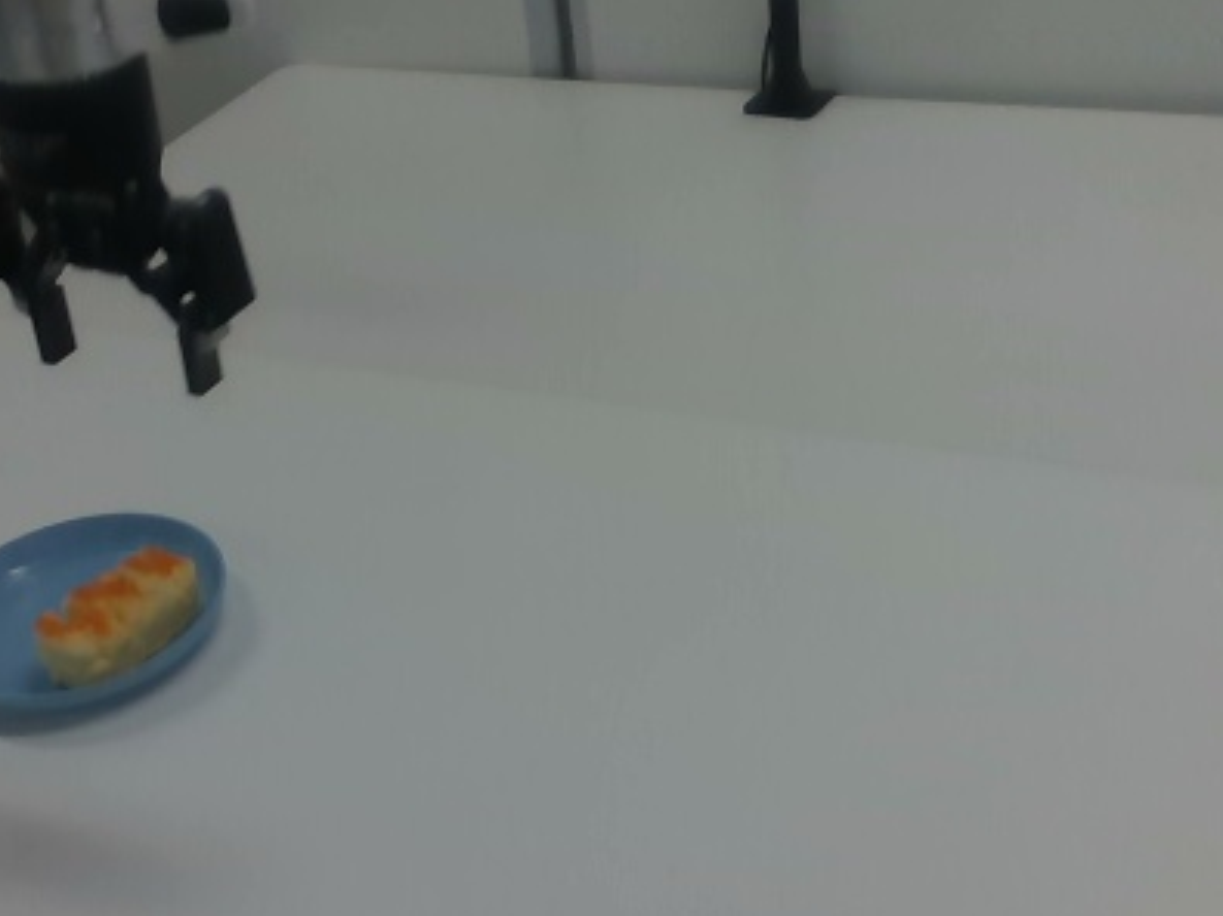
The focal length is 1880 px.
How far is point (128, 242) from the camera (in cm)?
88.5
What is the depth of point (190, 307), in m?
0.892
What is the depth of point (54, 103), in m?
0.832
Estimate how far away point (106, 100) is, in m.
0.840
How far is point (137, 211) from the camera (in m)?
0.873
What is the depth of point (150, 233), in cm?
88.0
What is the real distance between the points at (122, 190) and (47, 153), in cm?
4.1
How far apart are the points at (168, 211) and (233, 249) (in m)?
0.035
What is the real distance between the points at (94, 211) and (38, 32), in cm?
10.2
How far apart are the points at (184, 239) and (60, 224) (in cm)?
6.8
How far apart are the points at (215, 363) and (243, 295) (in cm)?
4.0
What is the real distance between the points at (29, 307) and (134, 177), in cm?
11.7
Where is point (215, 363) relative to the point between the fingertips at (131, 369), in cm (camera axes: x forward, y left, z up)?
-3.5, -4.8, 0.1
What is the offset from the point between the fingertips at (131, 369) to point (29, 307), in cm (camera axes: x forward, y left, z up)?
-0.5, 5.0, 3.1
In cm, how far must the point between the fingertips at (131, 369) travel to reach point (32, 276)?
6.6
